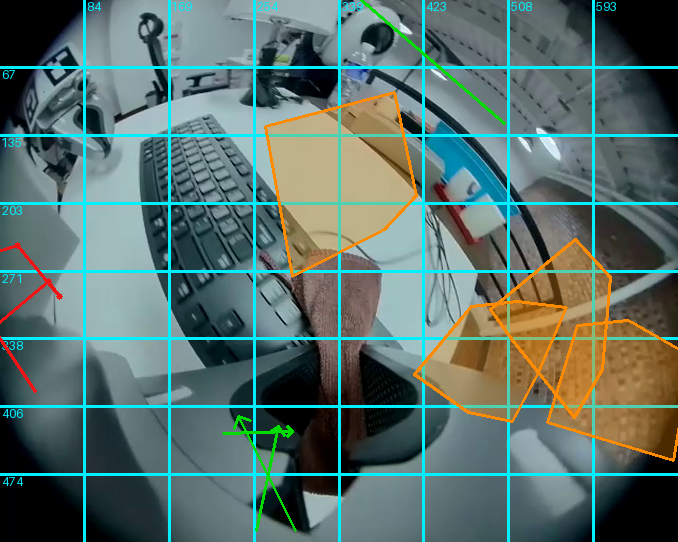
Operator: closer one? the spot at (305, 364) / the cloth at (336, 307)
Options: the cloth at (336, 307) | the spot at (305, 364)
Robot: the spot at (305, 364)
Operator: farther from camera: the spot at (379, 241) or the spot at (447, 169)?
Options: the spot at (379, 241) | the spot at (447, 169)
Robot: the spot at (447, 169)
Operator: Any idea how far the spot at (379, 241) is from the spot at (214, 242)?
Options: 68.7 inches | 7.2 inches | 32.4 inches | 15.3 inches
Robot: 7.2 inches
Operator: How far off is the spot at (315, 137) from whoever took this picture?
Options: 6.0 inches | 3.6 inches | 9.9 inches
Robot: 9.9 inches
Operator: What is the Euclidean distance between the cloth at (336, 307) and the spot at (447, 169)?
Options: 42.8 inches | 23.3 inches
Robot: 23.3 inches
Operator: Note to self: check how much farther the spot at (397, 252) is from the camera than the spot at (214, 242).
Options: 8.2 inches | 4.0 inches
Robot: 4.0 inches
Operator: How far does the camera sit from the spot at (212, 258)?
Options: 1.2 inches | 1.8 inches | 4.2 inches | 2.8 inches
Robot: 4.2 inches
